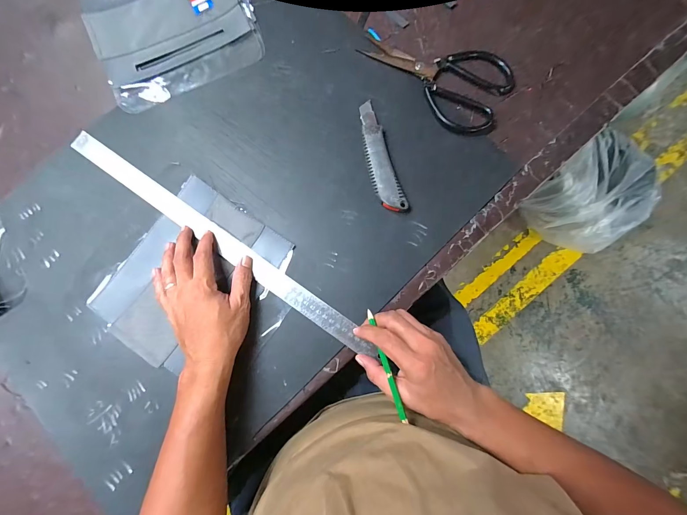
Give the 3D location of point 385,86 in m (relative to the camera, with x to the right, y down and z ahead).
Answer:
(0.061, -0.248, 0.436)

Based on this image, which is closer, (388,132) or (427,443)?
(427,443)

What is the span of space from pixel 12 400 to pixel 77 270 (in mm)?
177

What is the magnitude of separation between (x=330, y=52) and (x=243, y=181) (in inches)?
9.21

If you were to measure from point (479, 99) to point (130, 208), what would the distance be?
511mm

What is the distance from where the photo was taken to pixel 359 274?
395mm

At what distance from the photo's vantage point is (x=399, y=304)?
386mm

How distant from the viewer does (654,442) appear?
109.2 cm

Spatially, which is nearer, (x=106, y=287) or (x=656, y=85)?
(x=106, y=287)

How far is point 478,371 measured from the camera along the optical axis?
503mm

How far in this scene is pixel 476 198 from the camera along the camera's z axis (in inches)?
16.12

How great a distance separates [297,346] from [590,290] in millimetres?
1273

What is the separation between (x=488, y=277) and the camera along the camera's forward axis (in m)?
1.165

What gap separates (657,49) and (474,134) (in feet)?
1.001

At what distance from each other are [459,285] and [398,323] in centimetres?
91.7

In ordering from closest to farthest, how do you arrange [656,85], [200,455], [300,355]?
[200,455]
[300,355]
[656,85]

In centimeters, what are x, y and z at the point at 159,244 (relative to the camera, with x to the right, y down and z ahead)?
(-24.5, -1.7, 40.1)

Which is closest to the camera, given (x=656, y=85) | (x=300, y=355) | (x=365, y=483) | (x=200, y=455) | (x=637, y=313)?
(x=365, y=483)

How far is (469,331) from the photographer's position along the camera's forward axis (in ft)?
1.700

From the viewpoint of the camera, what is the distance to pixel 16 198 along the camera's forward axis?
1.386ft

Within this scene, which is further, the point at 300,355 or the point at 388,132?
the point at 388,132

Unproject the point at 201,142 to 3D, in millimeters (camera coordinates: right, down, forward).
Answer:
(-202, -164, 427)

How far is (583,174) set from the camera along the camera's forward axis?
3.348 feet
